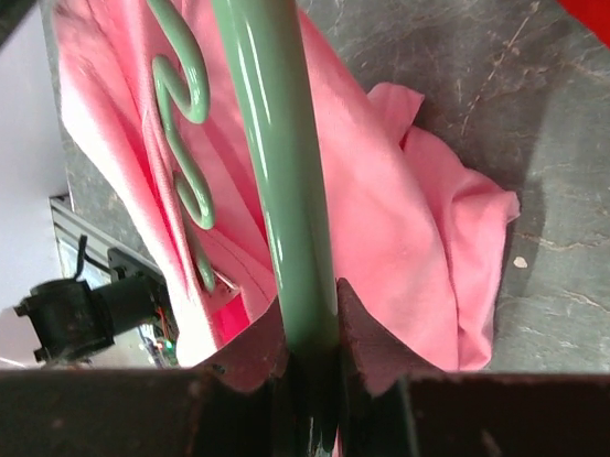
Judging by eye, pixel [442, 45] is 239 millimeters from the camera.
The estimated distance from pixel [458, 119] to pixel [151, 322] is 436 millimeters.
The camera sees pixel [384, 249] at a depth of 229 millimeters.
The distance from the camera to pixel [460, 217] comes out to 232 millimeters.
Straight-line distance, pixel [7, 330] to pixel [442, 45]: 440 millimeters.
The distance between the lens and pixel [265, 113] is 68 millimeters.
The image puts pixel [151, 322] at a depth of 531 millimeters.
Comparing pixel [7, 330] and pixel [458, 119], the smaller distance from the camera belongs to pixel [458, 119].
